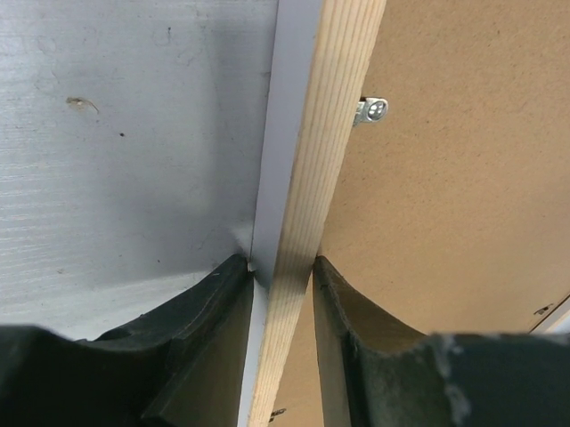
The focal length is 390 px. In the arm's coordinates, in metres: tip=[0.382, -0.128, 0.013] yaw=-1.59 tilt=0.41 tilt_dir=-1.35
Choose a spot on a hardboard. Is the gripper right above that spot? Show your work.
Hardboard: pixel (505, 180)
Spot straight below the gripper: (278, 262)
Offset right in the image ≈ 0.105 m
Offset up in the image ≈ 0.011 m
Image right, in the arm's axes = (cos(yaw), sin(yaw)) = (cos(-1.59), sin(-1.59)) = (-0.019, -1.000)
Image up, in the arm's axes = (-sin(yaw), cos(yaw)) = (1.000, -0.019)
Move = offset right * image right + offset up * image up = 0.105 * (-0.019, -1.000) + 0.011 * (1.000, -0.019) = (0.009, -0.105) m
Goal = tip + move = (0.382, -0.128) + (0.009, -0.105) = (0.391, -0.233) m
Distance to move = sqrt(0.009^2 + (-0.105)^2) = 0.105 m
Lined up (within 0.02 m)? 0.105 >= 0.02, so no
